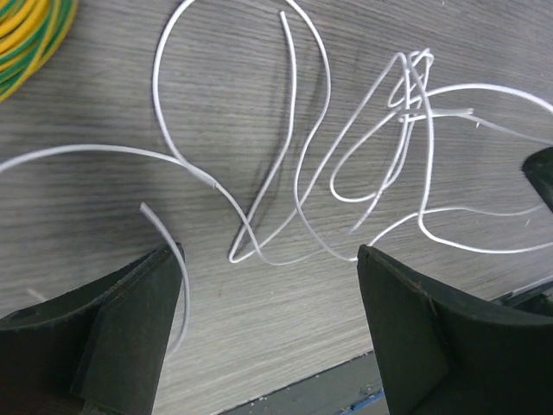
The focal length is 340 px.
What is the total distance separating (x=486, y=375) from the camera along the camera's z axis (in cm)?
6.0

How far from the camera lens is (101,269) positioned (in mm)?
138

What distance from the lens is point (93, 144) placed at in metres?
0.121

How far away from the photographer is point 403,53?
183 mm

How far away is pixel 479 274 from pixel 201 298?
0.297 metres

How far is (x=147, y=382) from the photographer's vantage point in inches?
4.06

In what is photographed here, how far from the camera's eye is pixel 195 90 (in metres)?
0.133

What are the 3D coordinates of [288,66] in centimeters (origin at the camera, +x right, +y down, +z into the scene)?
(0.5, -6.3, 15.0)

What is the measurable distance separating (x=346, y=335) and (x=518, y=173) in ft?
0.715

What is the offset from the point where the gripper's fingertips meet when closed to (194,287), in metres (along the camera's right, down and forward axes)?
(-0.037, 0.020, 0.017)

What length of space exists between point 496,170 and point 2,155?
326 mm

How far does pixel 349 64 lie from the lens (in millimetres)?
167

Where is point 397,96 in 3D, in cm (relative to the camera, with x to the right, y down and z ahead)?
(6.9, -6.4, 19.2)

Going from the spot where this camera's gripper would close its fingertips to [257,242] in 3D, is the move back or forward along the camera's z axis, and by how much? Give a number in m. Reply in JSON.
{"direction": "forward", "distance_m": 0.027}

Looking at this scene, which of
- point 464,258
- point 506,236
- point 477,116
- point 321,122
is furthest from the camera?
point 506,236

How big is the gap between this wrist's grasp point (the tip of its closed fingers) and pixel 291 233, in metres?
0.039

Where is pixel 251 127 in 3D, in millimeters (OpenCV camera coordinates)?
(-11, -36, 151)

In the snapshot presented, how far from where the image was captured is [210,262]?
0.542 feet

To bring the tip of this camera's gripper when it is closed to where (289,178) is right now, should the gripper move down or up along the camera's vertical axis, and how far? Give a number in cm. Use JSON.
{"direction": "up", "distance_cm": 3.4}

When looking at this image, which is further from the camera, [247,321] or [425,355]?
[247,321]

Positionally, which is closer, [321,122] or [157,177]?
[157,177]

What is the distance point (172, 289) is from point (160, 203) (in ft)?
0.120

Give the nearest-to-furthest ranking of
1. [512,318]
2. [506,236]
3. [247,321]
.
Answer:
[512,318], [247,321], [506,236]

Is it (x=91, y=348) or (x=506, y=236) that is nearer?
(x=91, y=348)

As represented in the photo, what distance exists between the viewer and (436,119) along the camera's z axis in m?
0.218

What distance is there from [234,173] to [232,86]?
3.7 centimetres

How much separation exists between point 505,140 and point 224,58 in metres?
0.250
